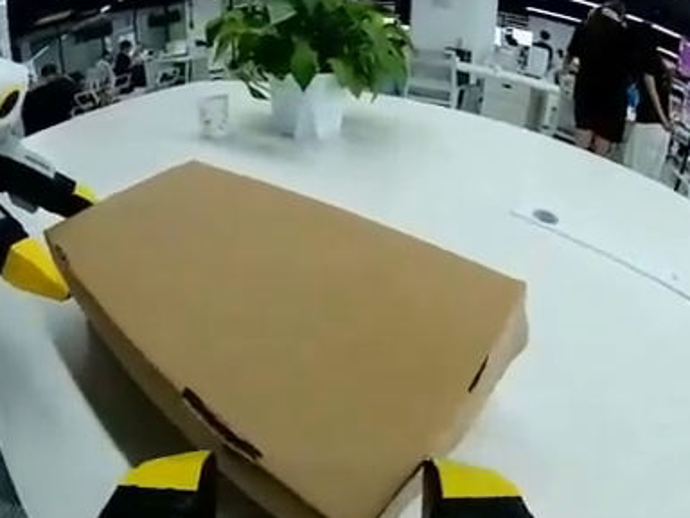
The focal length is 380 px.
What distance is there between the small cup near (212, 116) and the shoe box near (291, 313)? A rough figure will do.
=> About 67 centimeters.
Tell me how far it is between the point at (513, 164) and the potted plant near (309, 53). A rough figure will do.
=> About 41 centimeters.
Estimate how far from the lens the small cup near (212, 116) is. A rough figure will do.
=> About 69 centimeters.
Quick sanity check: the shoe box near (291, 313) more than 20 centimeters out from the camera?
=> No.
